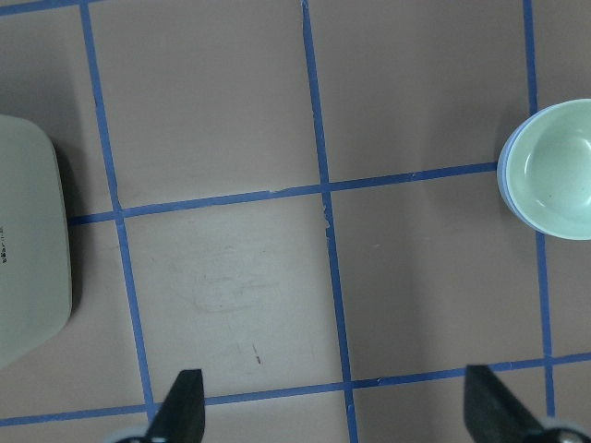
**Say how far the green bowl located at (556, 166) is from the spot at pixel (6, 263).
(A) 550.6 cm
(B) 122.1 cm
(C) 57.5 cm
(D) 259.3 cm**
(C) 57.5 cm

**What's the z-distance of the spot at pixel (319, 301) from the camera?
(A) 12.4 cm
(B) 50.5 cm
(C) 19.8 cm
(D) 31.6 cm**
(B) 50.5 cm

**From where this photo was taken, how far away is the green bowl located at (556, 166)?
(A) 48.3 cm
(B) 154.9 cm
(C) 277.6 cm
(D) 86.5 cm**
(A) 48.3 cm

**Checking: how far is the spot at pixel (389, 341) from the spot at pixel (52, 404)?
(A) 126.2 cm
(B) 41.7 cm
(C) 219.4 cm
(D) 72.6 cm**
(B) 41.7 cm

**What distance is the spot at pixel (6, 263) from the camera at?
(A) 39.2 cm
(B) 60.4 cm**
(A) 39.2 cm

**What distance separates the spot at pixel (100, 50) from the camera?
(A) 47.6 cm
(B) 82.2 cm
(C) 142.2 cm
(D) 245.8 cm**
(A) 47.6 cm

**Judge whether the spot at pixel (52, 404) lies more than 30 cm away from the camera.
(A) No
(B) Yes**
(B) Yes

